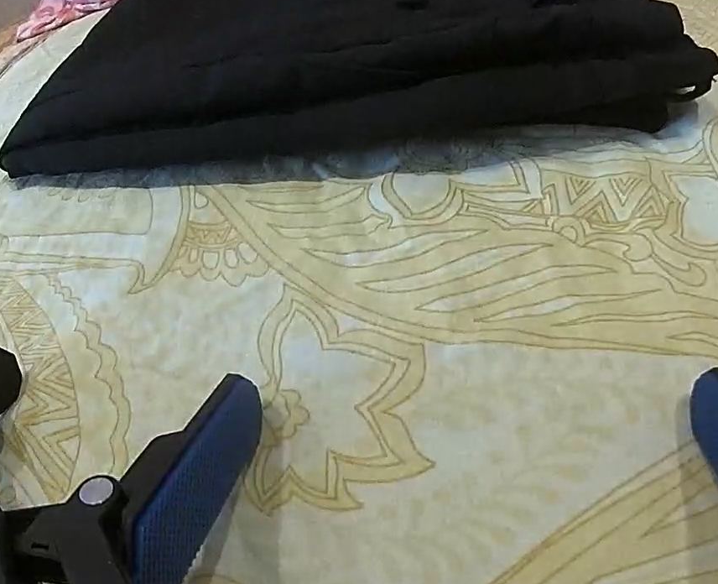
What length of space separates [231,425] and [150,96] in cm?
13.8

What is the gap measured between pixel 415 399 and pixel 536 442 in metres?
0.029

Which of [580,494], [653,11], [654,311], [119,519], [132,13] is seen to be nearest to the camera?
[119,519]

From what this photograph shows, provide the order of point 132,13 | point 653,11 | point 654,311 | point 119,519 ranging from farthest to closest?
point 132,13 → point 653,11 → point 654,311 → point 119,519

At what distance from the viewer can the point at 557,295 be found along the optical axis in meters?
0.128

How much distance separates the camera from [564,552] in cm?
8.9

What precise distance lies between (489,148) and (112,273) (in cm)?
13.8

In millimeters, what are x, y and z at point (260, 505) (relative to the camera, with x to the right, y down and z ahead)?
(-24, 48, 109)

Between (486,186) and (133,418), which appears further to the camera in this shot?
(486,186)

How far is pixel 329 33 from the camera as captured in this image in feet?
0.636

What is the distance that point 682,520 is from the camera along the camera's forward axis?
0.085 m

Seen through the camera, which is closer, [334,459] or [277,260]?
[334,459]

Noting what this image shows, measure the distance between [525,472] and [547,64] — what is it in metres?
0.127

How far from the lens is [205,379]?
0.132 m

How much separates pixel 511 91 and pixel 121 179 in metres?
0.160

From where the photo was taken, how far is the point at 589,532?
9.0cm

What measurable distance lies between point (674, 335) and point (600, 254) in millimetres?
33

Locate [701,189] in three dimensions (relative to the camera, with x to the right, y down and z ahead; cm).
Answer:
(11.1, -3.2, 14.0)

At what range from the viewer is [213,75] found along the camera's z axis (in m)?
0.174

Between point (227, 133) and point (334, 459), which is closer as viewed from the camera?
point (334, 459)

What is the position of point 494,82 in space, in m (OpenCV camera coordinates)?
(0.042, -0.067, 0.153)

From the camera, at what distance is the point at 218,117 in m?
0.177

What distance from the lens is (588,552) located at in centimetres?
8.7
